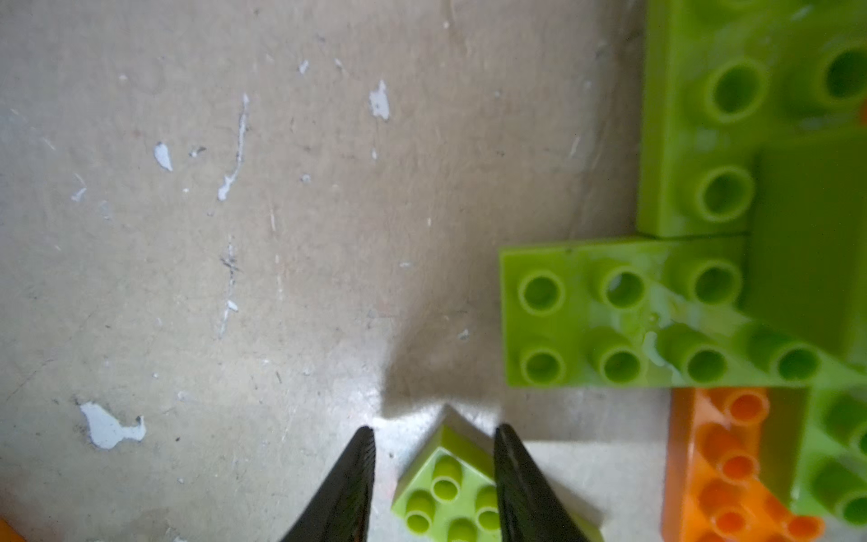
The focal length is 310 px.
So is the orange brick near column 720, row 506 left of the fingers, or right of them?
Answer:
Right
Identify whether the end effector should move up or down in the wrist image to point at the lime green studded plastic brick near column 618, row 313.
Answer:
Up
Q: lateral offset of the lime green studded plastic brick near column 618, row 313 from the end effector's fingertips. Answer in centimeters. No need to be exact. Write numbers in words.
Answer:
Right by four centimetres
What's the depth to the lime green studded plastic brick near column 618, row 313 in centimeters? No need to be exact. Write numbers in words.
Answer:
Seven centimetres
